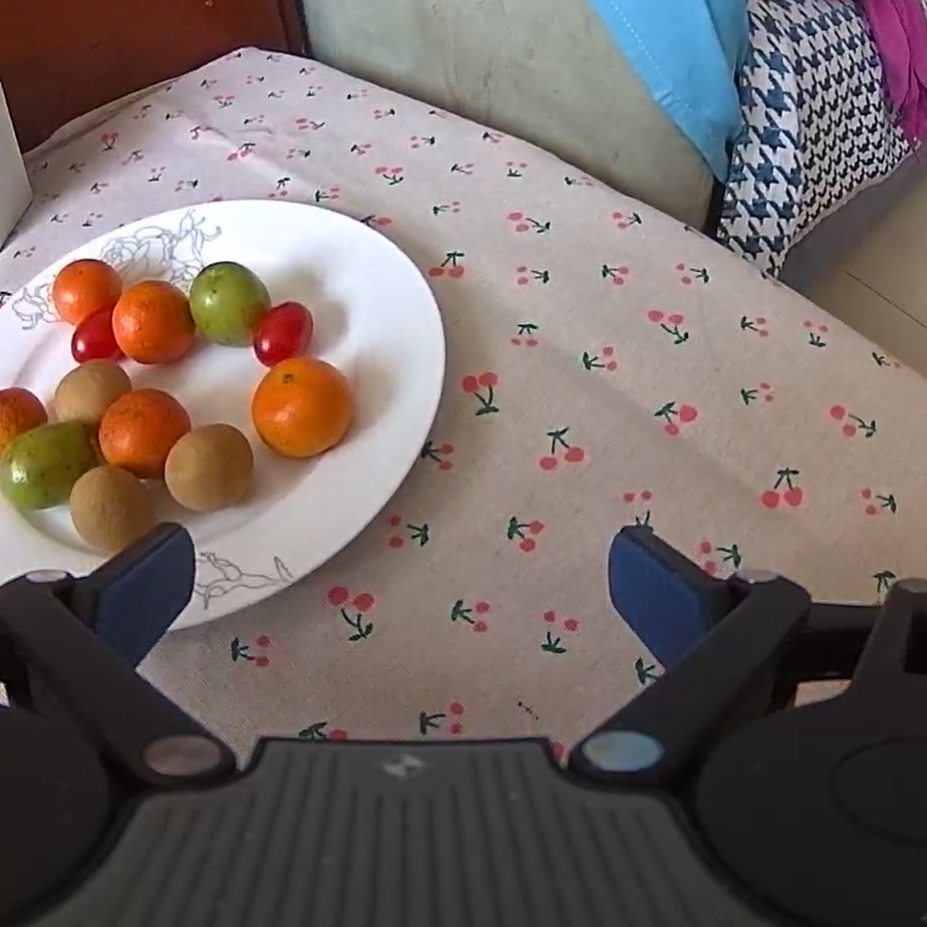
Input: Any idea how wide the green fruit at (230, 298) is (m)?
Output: I'd put it at 0.029 m.
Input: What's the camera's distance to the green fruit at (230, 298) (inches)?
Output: It's roughly 10.4 in from the lens.
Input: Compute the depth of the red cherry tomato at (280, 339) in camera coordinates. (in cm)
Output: Around 26.3 cm.
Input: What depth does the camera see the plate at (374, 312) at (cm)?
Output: It's 27.8 cm away.
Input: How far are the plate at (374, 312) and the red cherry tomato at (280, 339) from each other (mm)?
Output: The distance is about 38 mm.
